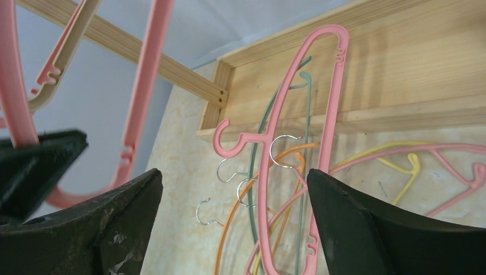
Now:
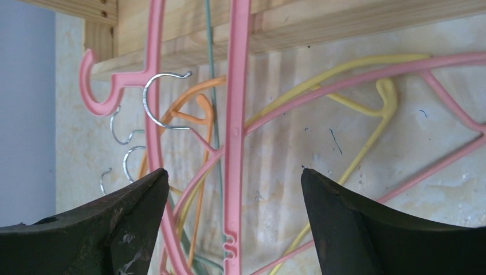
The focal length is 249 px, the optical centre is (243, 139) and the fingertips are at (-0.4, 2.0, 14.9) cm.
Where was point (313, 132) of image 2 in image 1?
[367, 183]
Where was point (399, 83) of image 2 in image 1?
[421, 158]
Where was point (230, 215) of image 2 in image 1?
[314, 223]
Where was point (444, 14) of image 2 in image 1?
[442, 124]
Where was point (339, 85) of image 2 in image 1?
[385, 152]
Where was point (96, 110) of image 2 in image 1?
[221, 154]
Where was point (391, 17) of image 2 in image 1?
[414, 122]
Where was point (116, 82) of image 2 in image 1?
[242, 138]
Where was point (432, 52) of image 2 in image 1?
[437, 142]
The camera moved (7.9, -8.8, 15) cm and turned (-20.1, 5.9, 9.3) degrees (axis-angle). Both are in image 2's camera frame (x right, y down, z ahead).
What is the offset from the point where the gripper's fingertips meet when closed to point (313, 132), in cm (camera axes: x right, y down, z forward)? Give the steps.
Same point in image 1: (367, 183)
Lens distortion: small
Corrected for the turn = (367, 183) rotated by (20.1, -5.9, -9.3) degrees = (336, 77)
Disparity in y = 77 - 132 = -55 px
Pixels from centre = 77 - 139 = -62 px
Depth = (focal length · move down - pixels from centre · move ahead) / disparity = (249 · (-8.8) - (-62) · 15) / (-55) = (-2191.2 - (-930)) / (-55) = -1261.2 / (-55) = 22.9 cm
Right of the camera = (x - centre x) · depth / focal length = (313 - 243) · 22.9 / 249 = 6.4 cm
Down from the camera = (y - centre y) · depth / focal length = (132 - 139) · 22.9 / 249 = -0.6 cm
From the fingertips = (right, down, depth) - fingertips = (6.4, -0.6, 22.9) - (-0.4, 2.0, 14.9) = (6.8, -2.6, 8.0) cm
Would the fingertips close on that exact spot? no
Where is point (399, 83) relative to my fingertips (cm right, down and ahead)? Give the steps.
Same point in image 1: (421, 158)
Lens distortion: small
Corrected for the turn = (421, 158) rotated by (20.1, -5.9, -9.3) degrees = (387, 43)
Disparity in y = 43 - 83 = -40 px
Pixels from centre = 43 - 139 = -96 px
Depth = (focal length · move down - pixels from centre · move ahead) / disparity = (249 · (-8.8) - (-96) · 15) / (-40) = (-2191.2 - (-1440)) / (-40) = -751.2 / (-40) = 18.8 cm
Right of the camera ≈ 12.0 cm
Down from the camera ≈ -4.2 cm
From the fingertips = (right, down, depth) - fingertips = (12.0, -4.2, 18.8) - (-0.4, 2.0, 14.9) = (12.4, -6.2, 3.9) cm
Would the fingertips close on that exact spot? no
